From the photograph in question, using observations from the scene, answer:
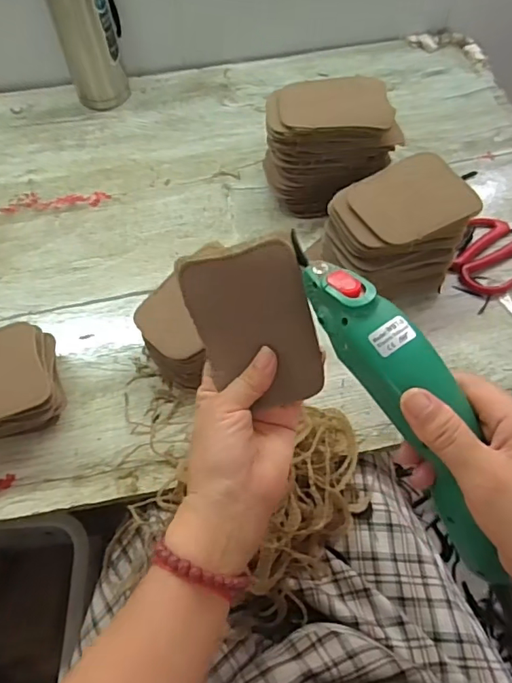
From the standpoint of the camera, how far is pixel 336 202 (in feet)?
1.685

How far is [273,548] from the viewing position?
16.43 inches

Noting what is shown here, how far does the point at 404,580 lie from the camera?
452mm

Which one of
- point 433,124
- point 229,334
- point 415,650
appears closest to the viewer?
point 229,334

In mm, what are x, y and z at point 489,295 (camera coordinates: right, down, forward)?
(254, -51, 563)

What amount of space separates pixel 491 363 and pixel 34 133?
65.2cm

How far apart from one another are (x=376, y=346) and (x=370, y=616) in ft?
0.904

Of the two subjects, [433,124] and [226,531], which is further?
[433,124]

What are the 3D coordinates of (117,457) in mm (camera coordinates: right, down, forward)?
(-129, 107, 485)

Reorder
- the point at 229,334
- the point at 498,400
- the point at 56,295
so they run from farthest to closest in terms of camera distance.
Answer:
the point at 56,295, the point at 229,334, the point at 498,400

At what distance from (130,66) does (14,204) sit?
292mm

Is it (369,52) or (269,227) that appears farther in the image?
(369,52)

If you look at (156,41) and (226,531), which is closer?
(226,531)

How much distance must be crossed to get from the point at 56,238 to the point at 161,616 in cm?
46.2

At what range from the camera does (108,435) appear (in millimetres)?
495

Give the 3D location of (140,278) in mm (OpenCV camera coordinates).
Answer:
(-131, -72, 589)

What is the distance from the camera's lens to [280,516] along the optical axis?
0.437 metres

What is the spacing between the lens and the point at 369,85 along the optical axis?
0.574 m

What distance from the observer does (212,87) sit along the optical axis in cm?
74.9

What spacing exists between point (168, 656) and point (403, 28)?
0.966 metres

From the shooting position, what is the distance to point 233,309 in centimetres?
35.8

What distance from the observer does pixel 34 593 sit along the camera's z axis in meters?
0.656

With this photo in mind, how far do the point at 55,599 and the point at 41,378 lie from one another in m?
0.348
